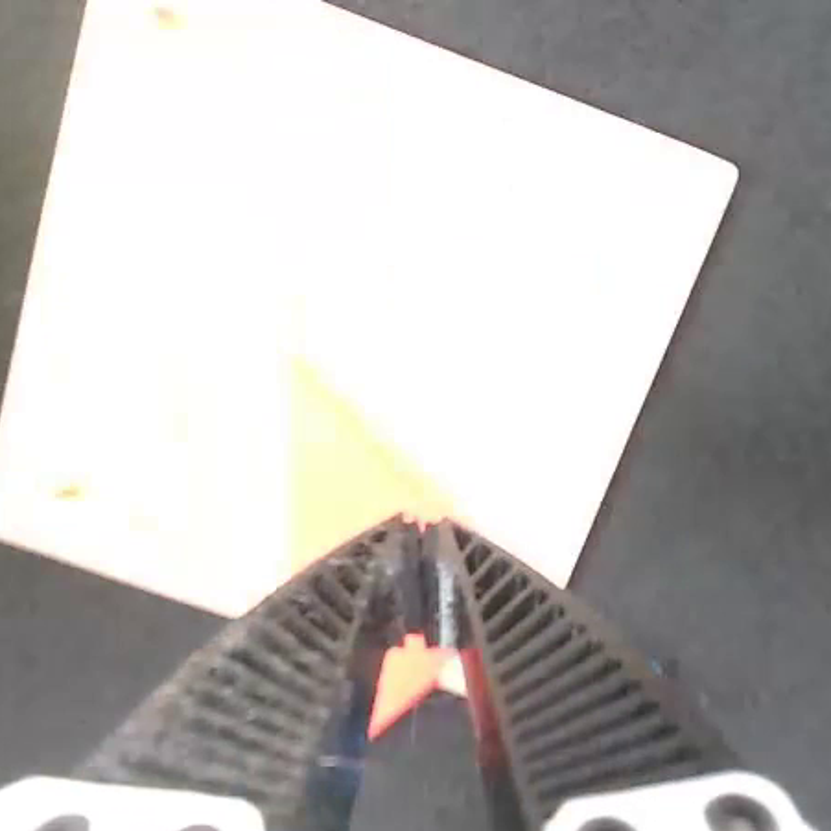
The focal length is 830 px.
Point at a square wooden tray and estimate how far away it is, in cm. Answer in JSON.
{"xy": [356, 277], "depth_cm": 17.3}
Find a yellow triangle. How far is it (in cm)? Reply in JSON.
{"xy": [345, 463], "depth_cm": 18.3}
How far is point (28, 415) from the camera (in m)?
0.176
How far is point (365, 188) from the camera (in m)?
0.168
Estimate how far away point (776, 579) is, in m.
0.194
